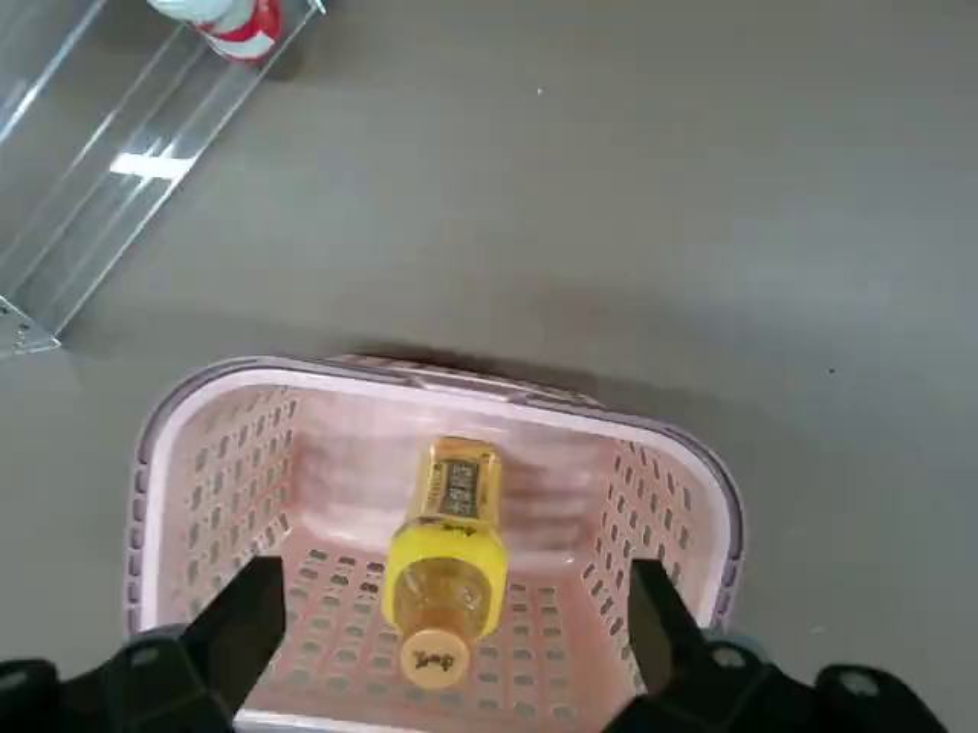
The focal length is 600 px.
To get to the yellow drink bottle near (x=446, y=561), which way along the depth axis does the pink basket near (x=280, y=457) move, closer to the camera or farther from it?
A. closer
B. farther
A
I need the pink basket near (x=280, y=457) at the gold cap near (x=433, y=652). Do I move it left or right in the picture?
A. right
B. left
A
Does forward motion of 120 millimeters put the gripper's fingertips on the near side of the point level with the gold cap near (x=433, y=652)?
A. No
B. Yes
A
